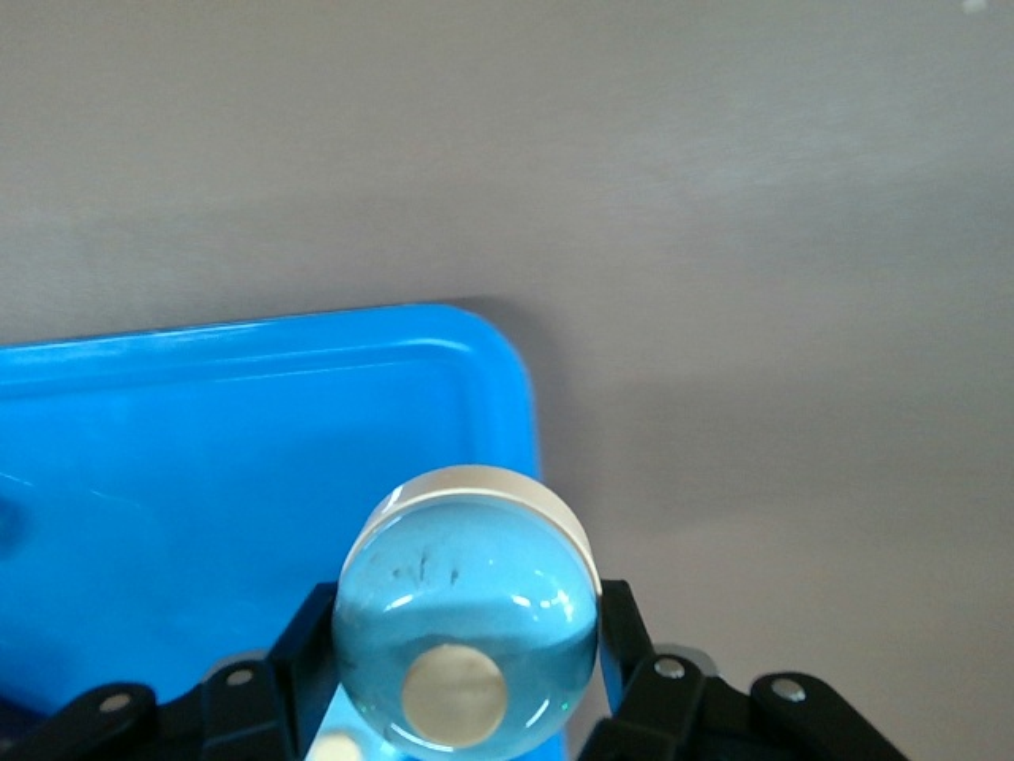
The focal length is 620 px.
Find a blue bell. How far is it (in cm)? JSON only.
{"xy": [463, 609], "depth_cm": 11.7}
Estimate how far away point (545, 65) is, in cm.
22.9
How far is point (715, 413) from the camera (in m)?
0.255
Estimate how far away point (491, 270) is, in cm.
24.4
